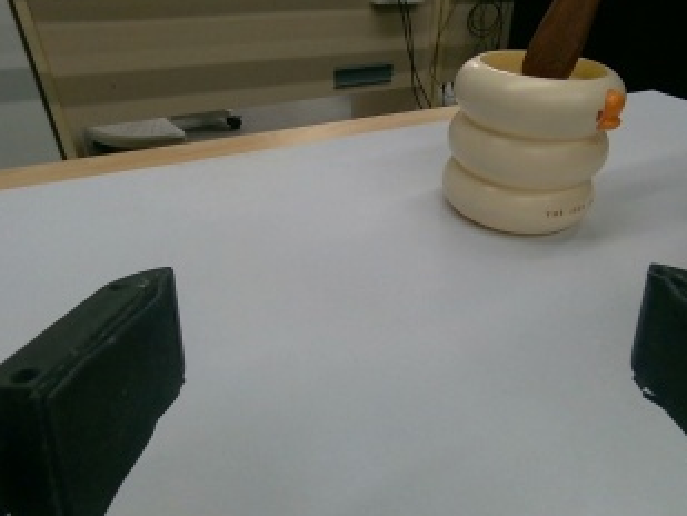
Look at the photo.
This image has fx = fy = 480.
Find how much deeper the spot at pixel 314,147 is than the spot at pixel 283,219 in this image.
approximately 107 millimeters
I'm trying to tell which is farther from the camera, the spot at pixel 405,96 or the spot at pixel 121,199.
the spot at pixel 405,96
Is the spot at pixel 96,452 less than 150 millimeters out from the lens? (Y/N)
Y
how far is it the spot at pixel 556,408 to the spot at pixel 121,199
approximately 307 millimeters
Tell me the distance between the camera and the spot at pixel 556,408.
approximately 200 millimeters
